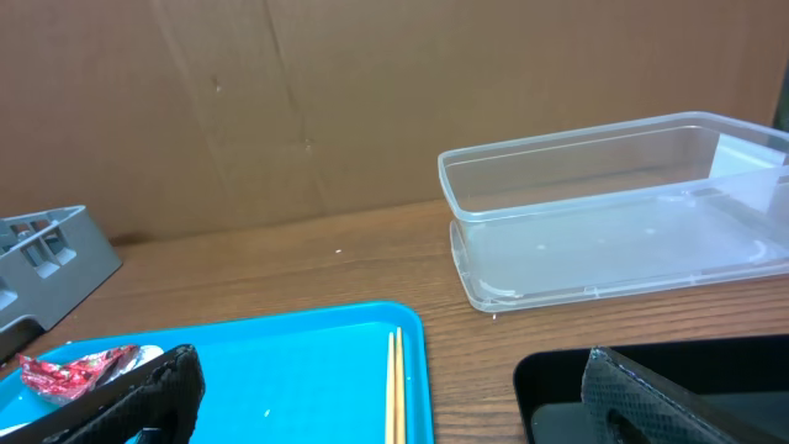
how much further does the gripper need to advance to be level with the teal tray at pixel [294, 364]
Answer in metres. 0.199 m
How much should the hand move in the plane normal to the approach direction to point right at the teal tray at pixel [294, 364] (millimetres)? 88 mm left; 194 mm down
